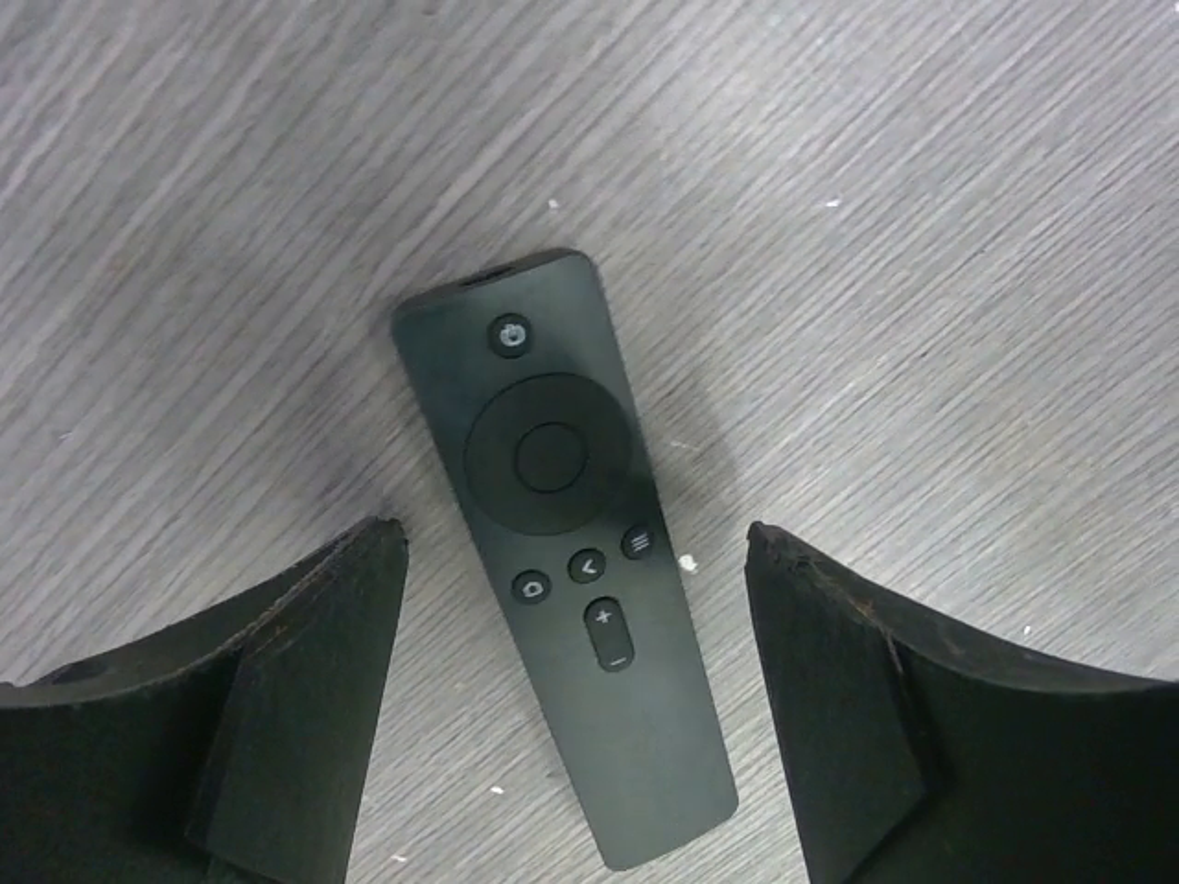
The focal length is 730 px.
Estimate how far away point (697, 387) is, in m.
0.148
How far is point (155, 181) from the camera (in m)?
0.121
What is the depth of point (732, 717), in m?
0.186
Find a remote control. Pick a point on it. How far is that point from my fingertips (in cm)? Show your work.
Where the fingertips would meet: at (574, 534), depth ≈ 14.9 cm
Remote control: at (509, 348), depth ≈ 12.8 cm
Ahead = object depth − fingertip depth = 12.8 − 14.9 = -2.1 cm
Right of the fingertips ≈ -1.1 cm
Down from the fingertips ≈ -3.5 cm
Total distance = √(ahead² + right² + down²) = √((-2.1)² + (-1.1)² + (-3.5)²) = 4.2 cm
